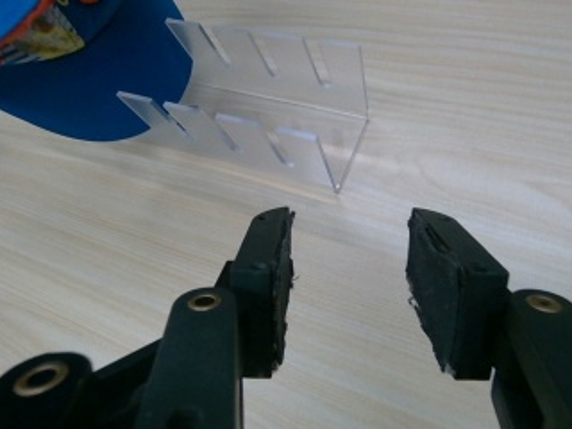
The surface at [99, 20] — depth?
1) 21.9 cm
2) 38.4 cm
1
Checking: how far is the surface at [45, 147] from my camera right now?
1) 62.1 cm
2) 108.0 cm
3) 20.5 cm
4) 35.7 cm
4
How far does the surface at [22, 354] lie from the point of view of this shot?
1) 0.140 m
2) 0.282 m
2
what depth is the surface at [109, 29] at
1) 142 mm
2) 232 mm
2
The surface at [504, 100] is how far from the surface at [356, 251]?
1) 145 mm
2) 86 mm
1
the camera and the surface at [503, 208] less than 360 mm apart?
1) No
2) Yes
2
